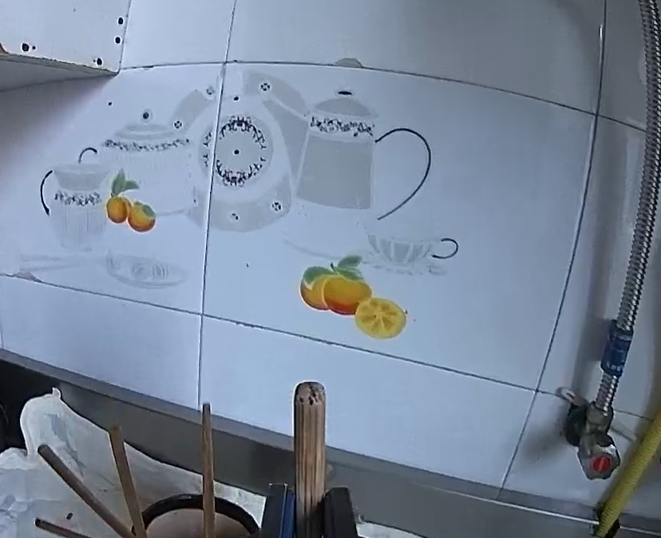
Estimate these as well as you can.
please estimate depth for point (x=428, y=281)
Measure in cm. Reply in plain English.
In camera coordinates, point (x=428, y=281) has a depth of 42.3 cm.
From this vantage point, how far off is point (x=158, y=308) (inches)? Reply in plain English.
Along the camera's viewing axis, point (x=158, y=308) is 19.5 in out.
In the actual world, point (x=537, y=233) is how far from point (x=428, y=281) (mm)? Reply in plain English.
A string stretched from point (x=537, y=233) to point (x=428, y=281) would measure 106 mm.
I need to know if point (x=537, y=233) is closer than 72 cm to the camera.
yes
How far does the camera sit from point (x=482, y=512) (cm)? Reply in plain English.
Looking through the camera, point (x=482, y=512) is about 41.4 cm away.
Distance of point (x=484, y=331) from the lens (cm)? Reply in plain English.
The range from the camera to point (x=484, y=331) is 41.7 cm.
